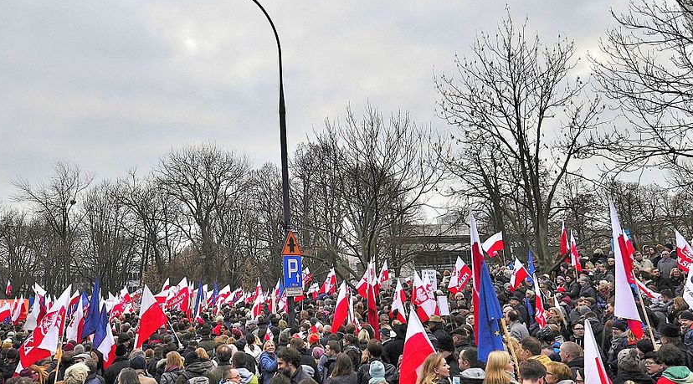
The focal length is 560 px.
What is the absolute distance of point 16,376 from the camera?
8183 millimetres

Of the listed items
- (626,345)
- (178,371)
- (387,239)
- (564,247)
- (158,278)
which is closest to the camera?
(178,371)

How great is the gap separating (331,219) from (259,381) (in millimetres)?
28177

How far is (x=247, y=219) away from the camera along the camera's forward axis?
49962 mm

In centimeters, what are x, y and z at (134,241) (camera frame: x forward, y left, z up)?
(4815, 1891, -438)

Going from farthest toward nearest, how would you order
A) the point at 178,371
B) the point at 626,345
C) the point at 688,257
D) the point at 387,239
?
the point at 387,239 > the point at 688,257 > the point at 626,345 > the point at 178,371

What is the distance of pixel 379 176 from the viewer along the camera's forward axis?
30.8 m

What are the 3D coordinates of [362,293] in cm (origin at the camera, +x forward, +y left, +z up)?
(1808, -49, -328)

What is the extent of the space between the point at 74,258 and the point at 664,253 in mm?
44939

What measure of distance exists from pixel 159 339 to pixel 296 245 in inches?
143

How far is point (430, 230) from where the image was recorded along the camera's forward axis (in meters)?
45.3

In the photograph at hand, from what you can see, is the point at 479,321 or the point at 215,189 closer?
the point at 479,321

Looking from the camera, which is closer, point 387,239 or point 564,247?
point 564,247

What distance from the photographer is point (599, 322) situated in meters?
11.8

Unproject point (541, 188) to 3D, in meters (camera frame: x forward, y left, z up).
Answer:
(32.44, -10.72, 0.13)

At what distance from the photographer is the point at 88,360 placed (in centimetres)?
836

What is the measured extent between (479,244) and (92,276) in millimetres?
48215

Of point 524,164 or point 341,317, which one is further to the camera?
point 524,164

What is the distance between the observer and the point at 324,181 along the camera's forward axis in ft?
119

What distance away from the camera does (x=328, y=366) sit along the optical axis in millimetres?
8550

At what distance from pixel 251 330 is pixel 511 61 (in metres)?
18.1

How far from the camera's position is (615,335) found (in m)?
9.30

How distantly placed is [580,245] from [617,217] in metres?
42.6
